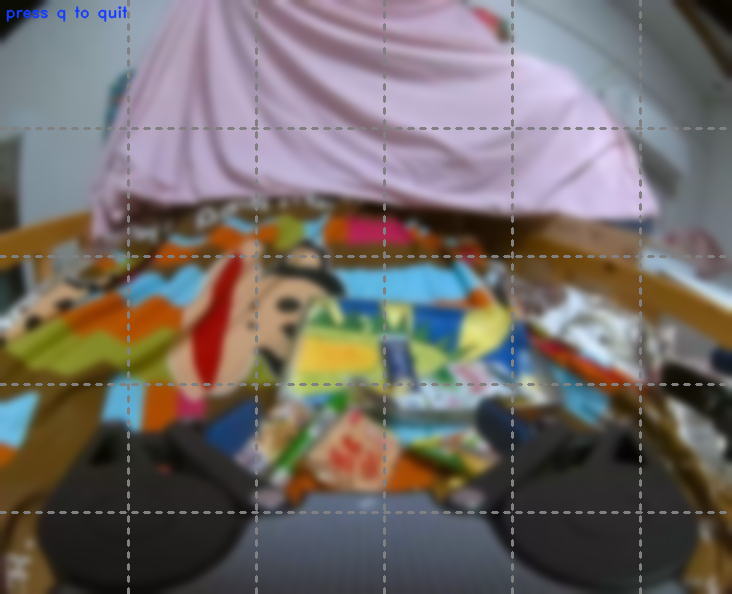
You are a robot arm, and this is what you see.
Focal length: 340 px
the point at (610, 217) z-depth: 27.1 inches.
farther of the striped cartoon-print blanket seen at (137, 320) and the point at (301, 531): The striped cartoon-print blanket seen at (137, 320).
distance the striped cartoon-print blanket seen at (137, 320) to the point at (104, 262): 10.7 inches.
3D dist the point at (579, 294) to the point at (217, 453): 25.9 inches.
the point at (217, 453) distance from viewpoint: 2.9 inches.
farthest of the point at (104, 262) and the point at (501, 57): The point at (501, 57).
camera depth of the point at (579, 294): 21.9 inches.
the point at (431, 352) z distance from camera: 20.2 inches.
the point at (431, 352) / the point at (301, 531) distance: 18.7 inches.
